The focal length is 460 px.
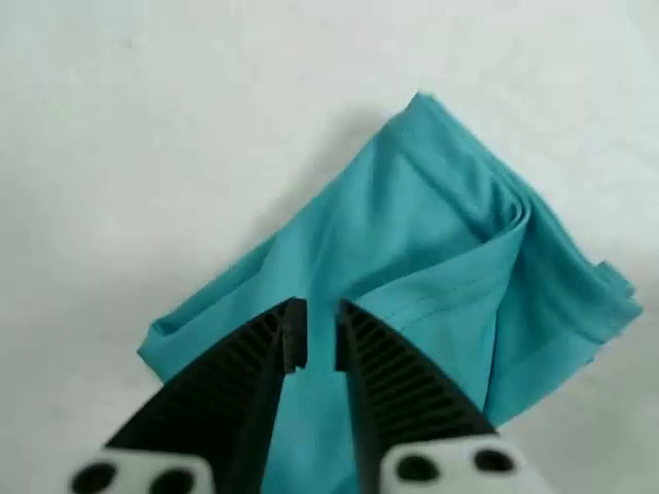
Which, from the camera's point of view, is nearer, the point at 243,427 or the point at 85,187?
the point at 243,427

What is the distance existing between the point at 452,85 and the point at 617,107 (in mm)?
73

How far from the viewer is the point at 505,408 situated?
207 mm

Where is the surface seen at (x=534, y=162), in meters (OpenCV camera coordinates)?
(0.092, -0.037, 0.209)

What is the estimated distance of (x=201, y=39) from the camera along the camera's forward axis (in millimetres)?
213

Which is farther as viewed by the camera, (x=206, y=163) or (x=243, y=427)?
(x=206, y=163)

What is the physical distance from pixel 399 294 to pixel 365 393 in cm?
10.8

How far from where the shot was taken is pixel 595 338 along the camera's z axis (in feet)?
0.632

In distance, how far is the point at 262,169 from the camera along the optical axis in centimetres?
21.5

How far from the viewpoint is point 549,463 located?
0.718 feet

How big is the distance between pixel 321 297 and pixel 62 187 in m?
0.133

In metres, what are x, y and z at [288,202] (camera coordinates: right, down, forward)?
(-0.019, -0.020, 0.215)

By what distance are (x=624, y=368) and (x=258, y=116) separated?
203mm

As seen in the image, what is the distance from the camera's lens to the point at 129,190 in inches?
8.60

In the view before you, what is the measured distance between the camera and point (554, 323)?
0.645 feet

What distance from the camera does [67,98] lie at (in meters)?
0.218

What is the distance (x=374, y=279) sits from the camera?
203 millimetres

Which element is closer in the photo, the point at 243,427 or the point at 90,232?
the point at 243,427

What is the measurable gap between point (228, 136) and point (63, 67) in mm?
84

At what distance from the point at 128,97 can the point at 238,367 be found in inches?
6.57

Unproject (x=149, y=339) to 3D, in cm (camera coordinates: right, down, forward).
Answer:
(-8.3, 4.3, 21.6)
